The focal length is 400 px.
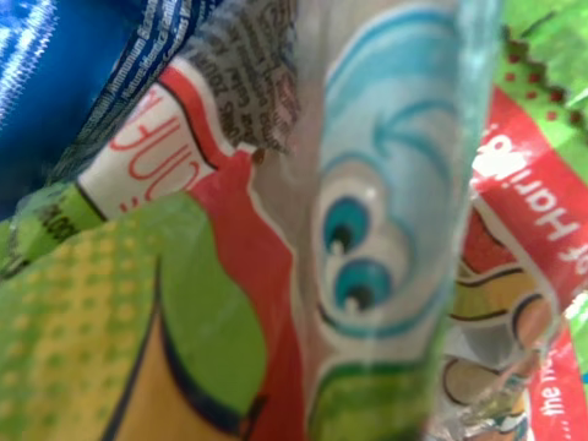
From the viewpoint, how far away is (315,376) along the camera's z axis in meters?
0.06

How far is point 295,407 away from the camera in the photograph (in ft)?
0.20

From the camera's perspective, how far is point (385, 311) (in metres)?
0.06

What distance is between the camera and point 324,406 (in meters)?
0.06

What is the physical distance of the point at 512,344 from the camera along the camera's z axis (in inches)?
4.26

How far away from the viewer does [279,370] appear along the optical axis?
61mm

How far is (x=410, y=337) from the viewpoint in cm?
5.8
